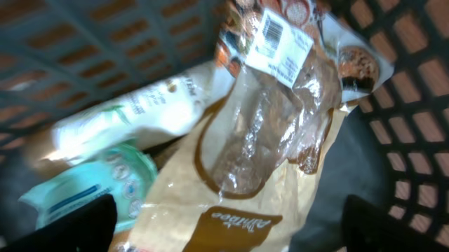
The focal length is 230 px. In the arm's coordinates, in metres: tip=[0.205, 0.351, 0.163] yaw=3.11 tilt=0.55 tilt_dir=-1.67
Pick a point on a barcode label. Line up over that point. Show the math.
Barcode label: pixel (280, 42)
Where the gripper would land: (219, 180)
Offset right in the picture ~ 0.040 m
Offset up in the picture ~ 0.099 m
Picture right, in the arm's axes = (cos(yaw), sin(yaw)) = (cos(3.11), sin(3.11)) = (-1.000, 0.032)
Picture up, in the arm's axes = (-sin(yaw), cos(yaw)) = (-0.032, -1.000)
Move = offset right * picture right + offset up * picture up = 0.040 * (-1.000, 0.032) + 0.099 * (-0.032, -1.000) = (-0.043, -0.098) m
New position = tip + move = (0.205, 0.351) + (-0.043, -0.098) = (0.162, 0.253) m
Length of the move = sqrt((-0.043)**2 + (-0.098)**2) = 0.107 m
Lined up already (within 0.02 m)? 0.107 >= 0.02, so no
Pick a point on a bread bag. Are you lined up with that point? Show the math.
Bread bag: pixel (266, 119)
Where the gripper would land: (219, 180)
Offset right in the picture ~ 0.036 m
Offset up in the picture ~ 0.047 m
Picture right, in the arm's axes = (cos(yaw), sin(yaw)) = (cos(3.11), sin(3.11)) = (-1.000, 0.032)
Picture up, in the arm's axes = (-sin(yaw), cos(yaw)) = (-0.032, -1.000)
Move = offset right * picture right + offset up * picture up = 0.036 * (-1.000, 0.032) + 0.047 * (-0.032, -1.000) = (-0.038, -0.046) m
New position = tip + move = (0.205, 0.351) + (-0.038, -0.046) = (0.167, 0.305) m
Length of the move = sqrt((-0.038)**2 + (-0.046)**2) = 0.060 m
Lined up (within 0.02 m)? 0.060 >= 0.02, so no
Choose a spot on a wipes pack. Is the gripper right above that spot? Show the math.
Wipes pack: pixel (99, 185)
Where the gripper would land: (219, 180)
Offset right in the picture ~ -0.098 m
Offset up in the picture ~ -0.007 m
Picture right, in the arm's axes = (cos(yaw), sin(yaw)) = (cos(3.11), sin(3.11)) = (-1.000, 0.032)
Picture up, in the arm's axes = (-sin(yaw), cos(yaw)) = (-0.032, -1.000)
Move = offset right * picture right + offset up * picture up = -0.098 * (-1.000, 0.032) + (-0.007) * (-0.032, -1.000) = (0.098, 0.004) m
New position = tip + move = (0.205, 0.351) + (0.098, 0.004) = (0.303, 0.355) m
Length of the move = sqrt(0.098**2 + 0.004**2) = 0.098 m
Lined up (within 0.02 m)? 0.098 >= 0.02, so no
